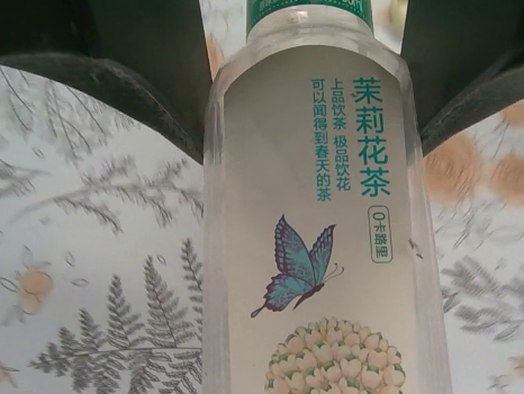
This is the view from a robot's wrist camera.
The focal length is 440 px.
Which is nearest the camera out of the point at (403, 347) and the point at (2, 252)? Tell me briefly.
the point at (403, 347)
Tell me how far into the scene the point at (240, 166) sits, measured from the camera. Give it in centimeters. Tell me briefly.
Depth: 10.6 centimeters.
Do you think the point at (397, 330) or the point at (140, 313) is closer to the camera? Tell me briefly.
The point at (397, 330) is closer.
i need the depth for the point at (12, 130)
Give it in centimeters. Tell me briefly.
It's roughly 22.8 centimeters from the lens.
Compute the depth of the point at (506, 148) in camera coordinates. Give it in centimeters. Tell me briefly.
About 23.2 centimeters.
